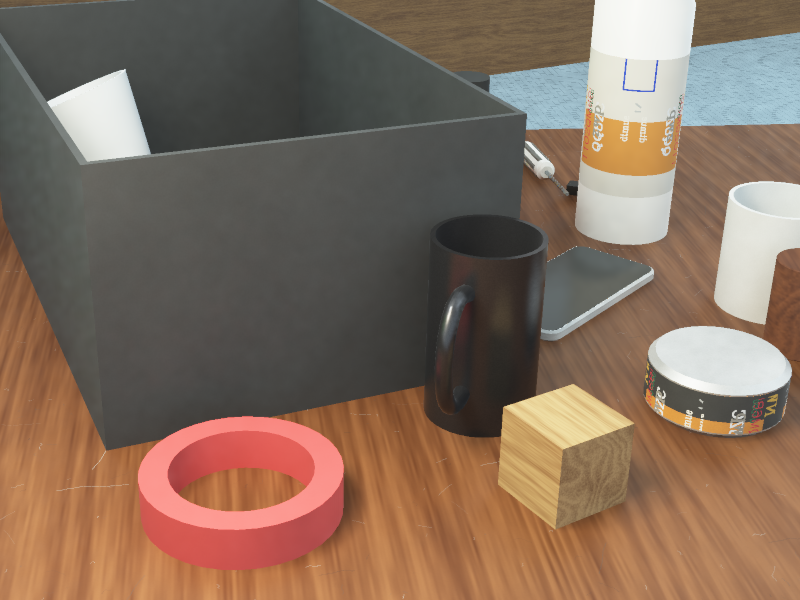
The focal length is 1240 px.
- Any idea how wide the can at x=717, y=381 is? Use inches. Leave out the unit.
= 3.3
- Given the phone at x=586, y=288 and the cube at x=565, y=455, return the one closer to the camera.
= cube
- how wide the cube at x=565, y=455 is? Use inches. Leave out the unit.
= 2.7
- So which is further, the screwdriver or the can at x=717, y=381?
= screwdriver
